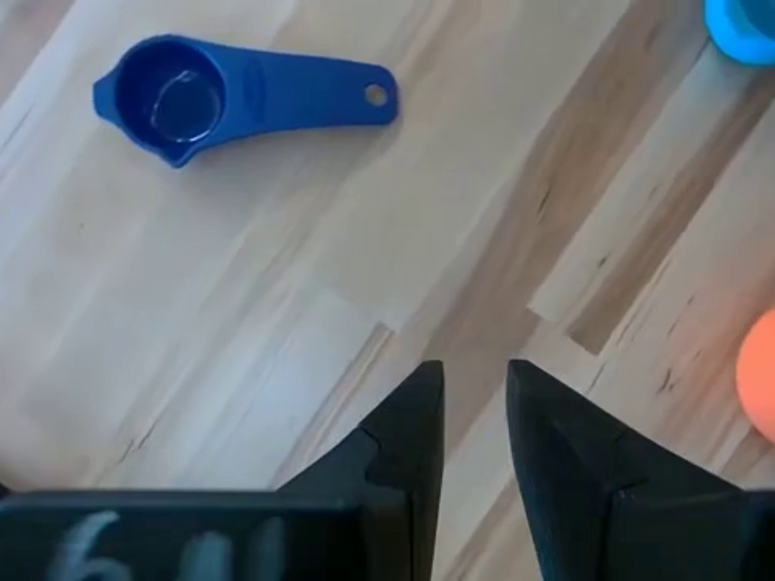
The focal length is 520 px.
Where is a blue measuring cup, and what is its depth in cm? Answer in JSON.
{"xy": [194, 94], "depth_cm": 24.7}
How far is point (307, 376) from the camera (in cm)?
26.1
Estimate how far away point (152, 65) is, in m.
0.24
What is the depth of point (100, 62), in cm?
25.4
